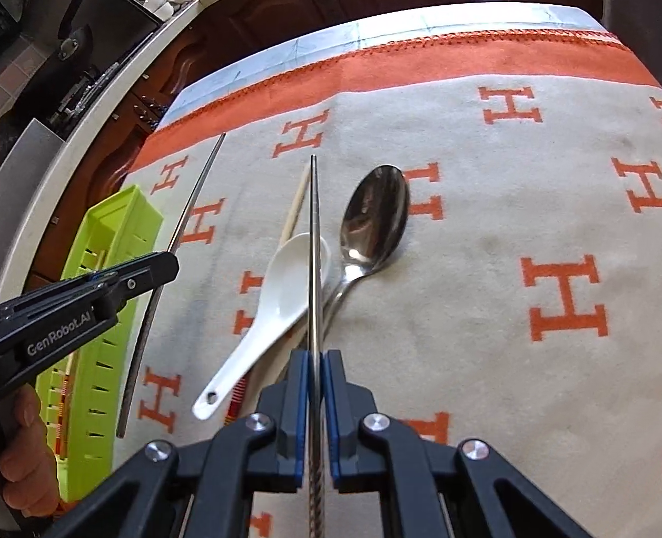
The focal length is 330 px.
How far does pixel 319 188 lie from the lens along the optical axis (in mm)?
221

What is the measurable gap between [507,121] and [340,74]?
17.1 centimetres

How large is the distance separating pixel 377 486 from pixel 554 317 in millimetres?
120

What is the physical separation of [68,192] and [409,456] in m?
0.587

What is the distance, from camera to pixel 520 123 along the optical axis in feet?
0.596

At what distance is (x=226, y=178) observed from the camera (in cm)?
27.1

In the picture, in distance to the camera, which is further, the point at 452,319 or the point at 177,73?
the point at 177,73

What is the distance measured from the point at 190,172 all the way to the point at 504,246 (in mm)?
298

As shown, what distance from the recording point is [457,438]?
0.413ft

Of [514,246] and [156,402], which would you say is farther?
[156,402]

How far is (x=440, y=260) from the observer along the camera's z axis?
6.57 inches

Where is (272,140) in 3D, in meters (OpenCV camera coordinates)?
(-0.051, -0.115, 0.269)

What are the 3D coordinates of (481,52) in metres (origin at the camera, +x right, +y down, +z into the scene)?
(0.141, -0.199, 0.225)

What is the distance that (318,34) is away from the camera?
36.0cm

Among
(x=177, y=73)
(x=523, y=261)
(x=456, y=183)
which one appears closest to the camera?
(x=523, y=261)

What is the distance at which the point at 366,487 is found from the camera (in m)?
0.068

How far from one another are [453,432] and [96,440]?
0.857ft

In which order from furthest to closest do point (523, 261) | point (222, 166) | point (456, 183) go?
point (222, 166)
point (456, 183)
point (523, 261)

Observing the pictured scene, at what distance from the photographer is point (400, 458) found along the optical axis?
0.217 feet

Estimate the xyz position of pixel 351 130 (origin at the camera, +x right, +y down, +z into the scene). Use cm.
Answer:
(1.6, -10.8, 23.5)

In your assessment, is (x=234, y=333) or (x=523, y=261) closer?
(x=523, y=261)

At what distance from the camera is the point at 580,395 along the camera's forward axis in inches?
4.29

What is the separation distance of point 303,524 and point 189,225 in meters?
0.247
